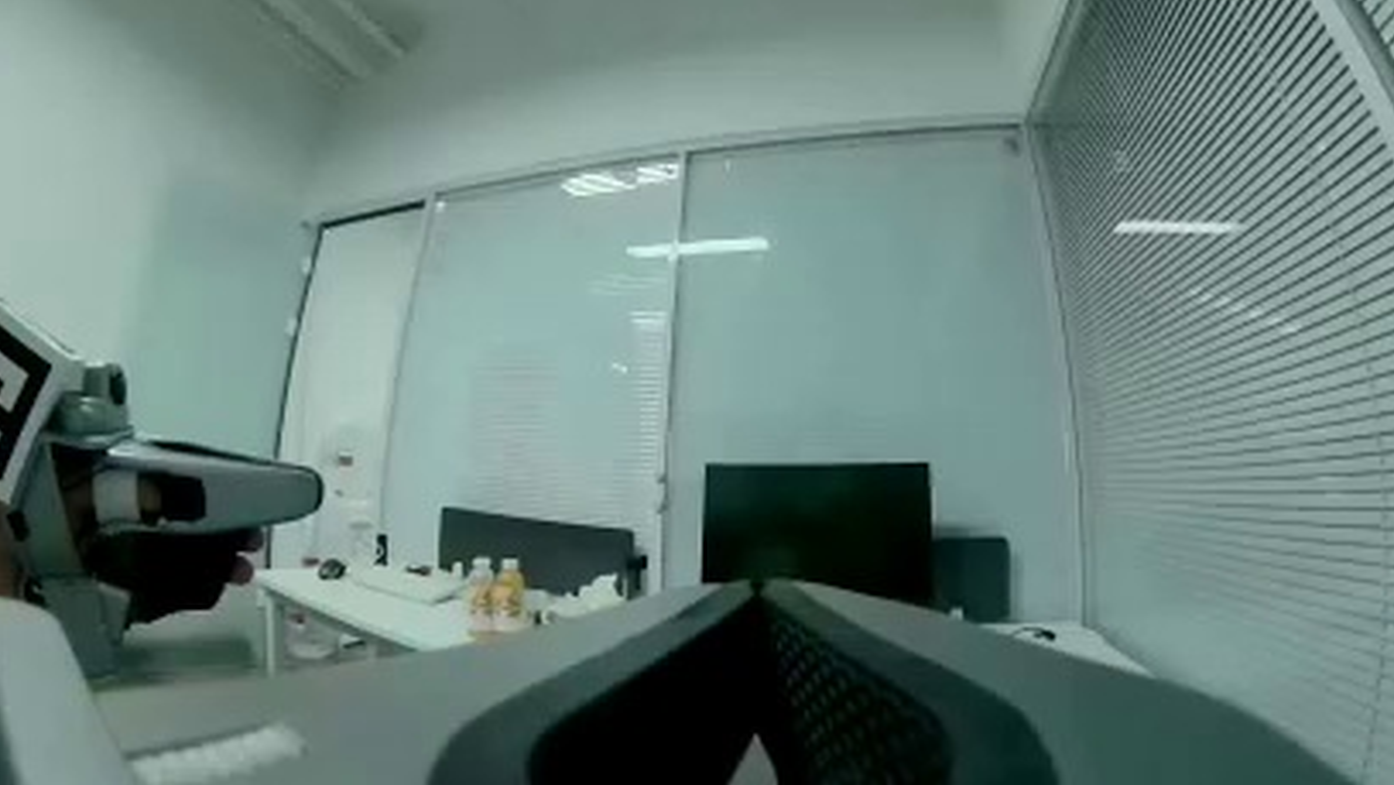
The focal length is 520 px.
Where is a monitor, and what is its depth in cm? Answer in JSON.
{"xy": [816, 529], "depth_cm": 124.8}
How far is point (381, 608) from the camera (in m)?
1.075
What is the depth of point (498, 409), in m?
1.686
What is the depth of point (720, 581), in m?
1.267
